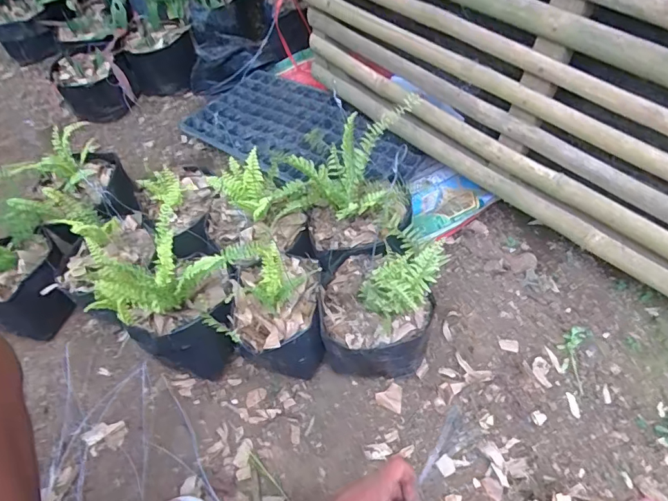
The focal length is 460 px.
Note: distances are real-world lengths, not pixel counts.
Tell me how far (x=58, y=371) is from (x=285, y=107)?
2.342 feet

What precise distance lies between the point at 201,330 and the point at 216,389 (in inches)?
4.70

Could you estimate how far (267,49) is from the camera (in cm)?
121.7

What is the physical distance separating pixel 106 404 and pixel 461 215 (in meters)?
0.677

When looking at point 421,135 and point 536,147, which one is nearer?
point 536,147

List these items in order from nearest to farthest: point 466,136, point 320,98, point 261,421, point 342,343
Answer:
1. point 342,343
2. point 261,421
3. point 466,136
4. point 320,98

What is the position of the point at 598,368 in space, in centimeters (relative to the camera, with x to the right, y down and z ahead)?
(39.4, 17.5, 68.9)

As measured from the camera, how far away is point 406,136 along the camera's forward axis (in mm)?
915

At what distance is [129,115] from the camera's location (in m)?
1.184

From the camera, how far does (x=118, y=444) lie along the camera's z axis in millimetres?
670

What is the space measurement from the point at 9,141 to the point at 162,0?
557mm

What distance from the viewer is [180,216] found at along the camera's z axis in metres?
0.801

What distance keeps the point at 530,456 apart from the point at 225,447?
0.416 meters

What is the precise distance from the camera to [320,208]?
0.735 metres

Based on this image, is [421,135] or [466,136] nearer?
[466,136]

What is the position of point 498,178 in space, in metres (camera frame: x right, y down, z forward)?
(0.284, -0.125, 0.795)

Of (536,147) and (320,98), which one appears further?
(320,98)

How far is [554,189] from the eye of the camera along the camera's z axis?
72.0cm

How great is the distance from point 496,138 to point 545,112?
0.111 meters

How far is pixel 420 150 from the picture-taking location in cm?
94.4

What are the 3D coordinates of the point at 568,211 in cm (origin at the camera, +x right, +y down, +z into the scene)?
(37.5, -6.2, 73.9)

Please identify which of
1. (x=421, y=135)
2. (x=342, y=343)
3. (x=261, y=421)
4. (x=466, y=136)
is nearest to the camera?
(x=342, y=343)

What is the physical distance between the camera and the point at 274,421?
0.666 metres
